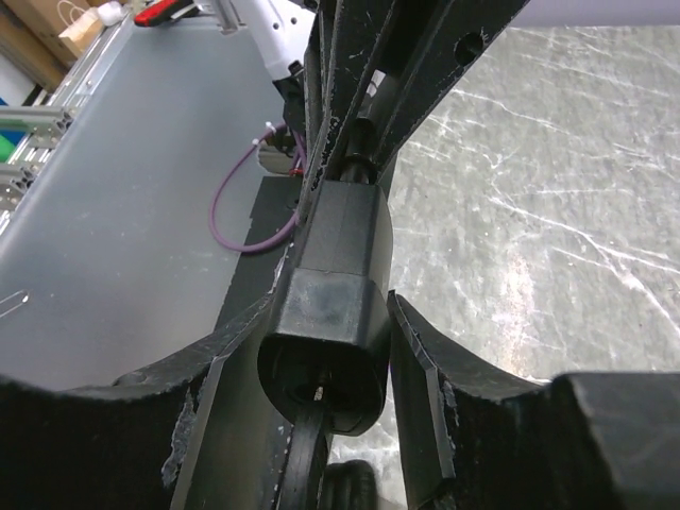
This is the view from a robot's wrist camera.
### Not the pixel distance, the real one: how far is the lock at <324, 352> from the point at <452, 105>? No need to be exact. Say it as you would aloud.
fifty-five centimetres

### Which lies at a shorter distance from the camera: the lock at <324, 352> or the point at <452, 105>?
the lock at <324, 352>

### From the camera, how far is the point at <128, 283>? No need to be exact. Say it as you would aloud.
fifty-one centimetres

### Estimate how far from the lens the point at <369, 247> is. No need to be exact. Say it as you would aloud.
nine centimetres

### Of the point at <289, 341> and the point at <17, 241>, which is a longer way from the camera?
the point at <17, 241>

